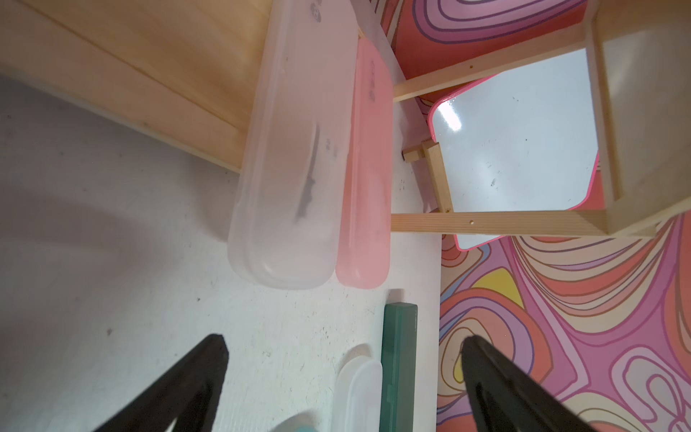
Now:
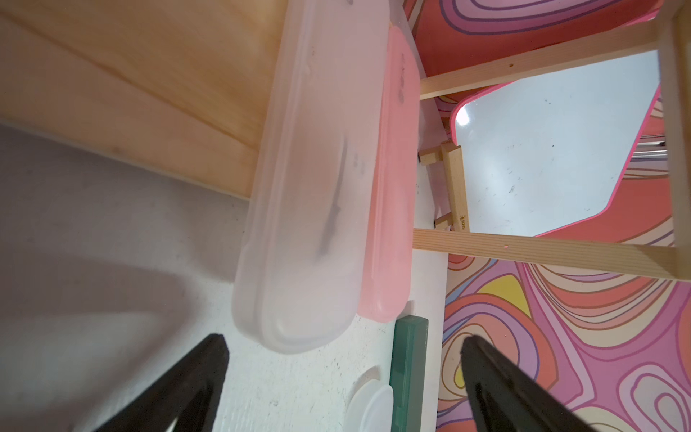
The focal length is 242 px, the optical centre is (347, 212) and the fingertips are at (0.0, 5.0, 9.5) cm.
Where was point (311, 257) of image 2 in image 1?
[290, 216]
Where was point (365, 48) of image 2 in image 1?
[334, 55]
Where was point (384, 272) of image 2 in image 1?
[361, 244]
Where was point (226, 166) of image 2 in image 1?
[223, 143]
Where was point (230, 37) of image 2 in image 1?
[224, 50]
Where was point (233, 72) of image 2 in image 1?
[228, 76]
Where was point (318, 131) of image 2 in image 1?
[294, 119]
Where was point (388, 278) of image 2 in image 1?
[366, 250]
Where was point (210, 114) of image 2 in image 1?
[210, 105]
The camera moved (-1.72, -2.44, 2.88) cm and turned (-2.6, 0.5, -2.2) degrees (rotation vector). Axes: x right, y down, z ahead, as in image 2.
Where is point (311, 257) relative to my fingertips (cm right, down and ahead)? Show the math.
Same point in image 1: (290, 216)
Lens distortion: small
Corrected for the turn = (290, 216) rotated by (2.6, -0.5, 2.2) degrees = (288, 203)
Parallax in y = 203 - 257 = -54 px
Pixels from centre = 203 - 212 = -9 px
Depth = (focal length * move down - pixels from centre * move ahead) / parallax = (242 * (-2.44) - (-9) * 2.88) / (-54) = (-590.48 - (-25.92)) / (-54) = -564.56 / (-54) = 10.5 cm
Right of the camera = (x - centre x) * depth / focal length = (311 - 347) * 10.5 / 242 = -1.6 cm
Down from the camera = (y - centre y) * depth / focal length = (257 - 212) * 10.5 / 242 = 2.0 cm
Offset = (right, down, depth) - fingertips = (-1.6, 2.0, 10.5) - (0.0, 5.0, 9.5) = (-1.6, -3.0, 1.0) cm
Is that point where the fingertips would close? no
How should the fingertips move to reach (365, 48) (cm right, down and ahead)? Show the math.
Same point in image 1: (334, 55)
Lens distortion: small
Corrected for the turn = (334, 55) rotated by (2.6, -0.5, 2.2) degrees = (338, 38)
Parallax in x = 338 - 365 = -27 px
Pixels from centre = 338 - 347 = -9 px
Depth = (focal length * move right - pixels from centre * move ahead) / parallax = (242 * (-1.72) - (-9) * 2.88) / (-27) = (-416.24 - (-25.92)) / (-27) = -390.32 / (-27) = 14.5 cm
Right of the camera: about 1.1 cm
Down from the camera: about -9.3 cm
Offset = (right, down, depth) - fingertips = (1.1, -9.3, 14.5) - (0.0, 5.0, 9.5) = (1.1, -14.3, 5.0) cm
Is that point where the fingertips would close? no
